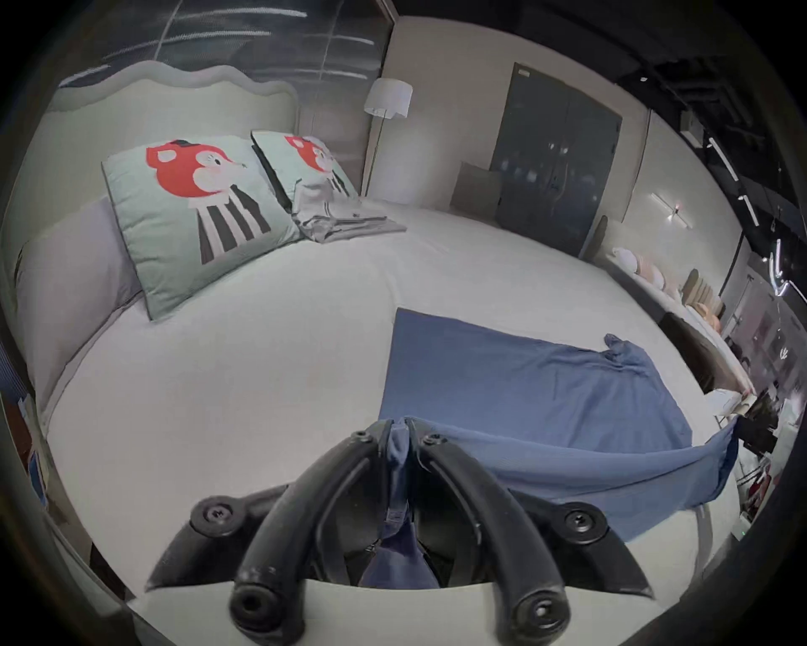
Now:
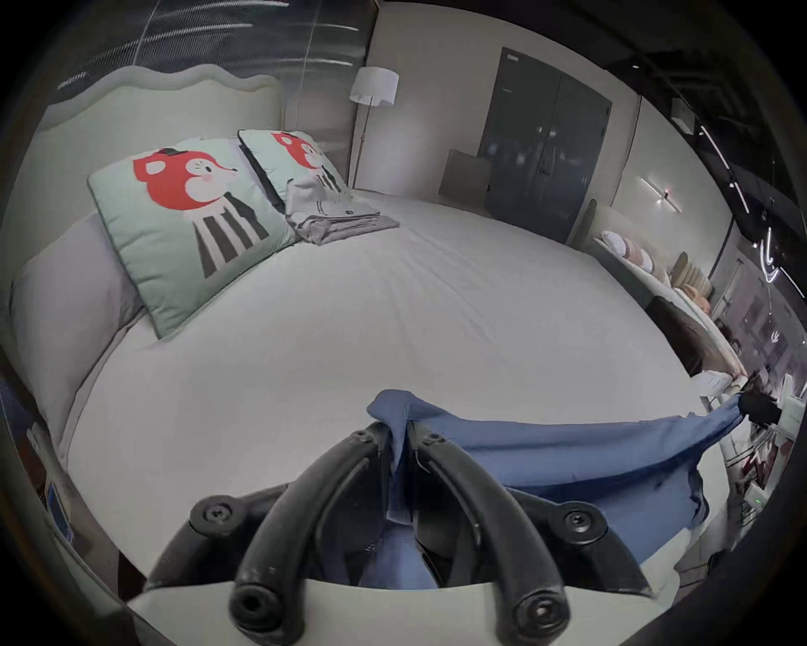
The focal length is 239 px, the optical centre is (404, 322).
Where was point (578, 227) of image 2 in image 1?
[589, 243]
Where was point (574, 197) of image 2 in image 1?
[585, 213]
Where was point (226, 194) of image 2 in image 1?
[232, 187]
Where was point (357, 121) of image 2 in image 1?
[371, 134]
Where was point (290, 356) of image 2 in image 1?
[277, 346]
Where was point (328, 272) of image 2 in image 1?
[327, 269]
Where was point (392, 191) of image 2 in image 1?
[403, 200]
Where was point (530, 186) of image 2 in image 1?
[541, 202]
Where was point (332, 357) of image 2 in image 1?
[320, 350]
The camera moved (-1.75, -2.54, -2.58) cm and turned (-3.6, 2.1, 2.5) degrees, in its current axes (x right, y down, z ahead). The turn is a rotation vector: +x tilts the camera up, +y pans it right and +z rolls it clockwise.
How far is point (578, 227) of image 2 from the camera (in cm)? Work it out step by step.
Match in image 1: (589, 243)
Lens distortion: too large to triangulate
Depth by eye ≈ 237.4 cm
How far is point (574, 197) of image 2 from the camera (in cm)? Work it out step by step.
Match in image 1: (585, 213)
Lens distortion: too large to triangulate
Depth by eye ≈ 216.1 cm
